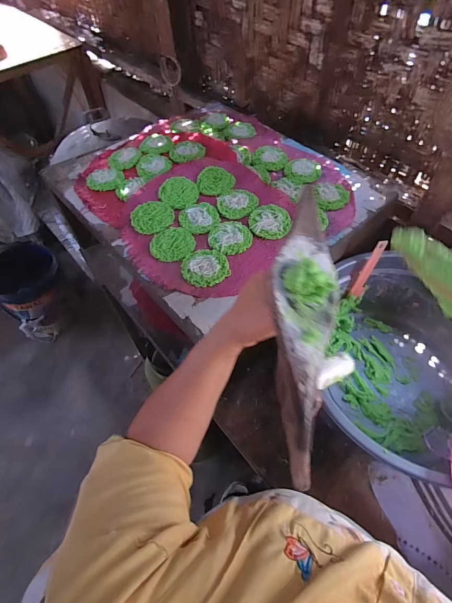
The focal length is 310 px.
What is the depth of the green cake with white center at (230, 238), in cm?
57.5
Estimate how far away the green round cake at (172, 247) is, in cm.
56.5
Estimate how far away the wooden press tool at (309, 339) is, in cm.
26.4
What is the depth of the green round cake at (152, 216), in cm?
59.6
